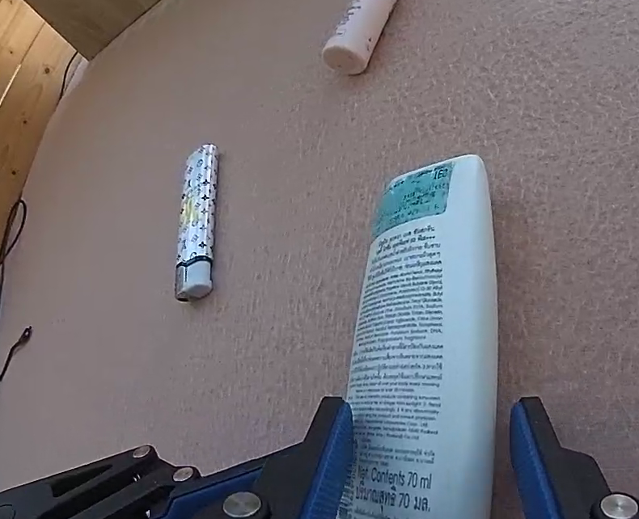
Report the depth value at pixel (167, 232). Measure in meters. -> 0.269 m
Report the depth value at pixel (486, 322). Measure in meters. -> 0.113 m
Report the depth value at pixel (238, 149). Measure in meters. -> 0.248 m
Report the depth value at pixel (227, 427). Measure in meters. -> 0.188 m
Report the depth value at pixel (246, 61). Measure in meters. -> 0.279 m
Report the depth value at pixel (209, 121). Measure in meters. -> 0.281 m
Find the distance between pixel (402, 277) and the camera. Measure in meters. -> 0.128 m
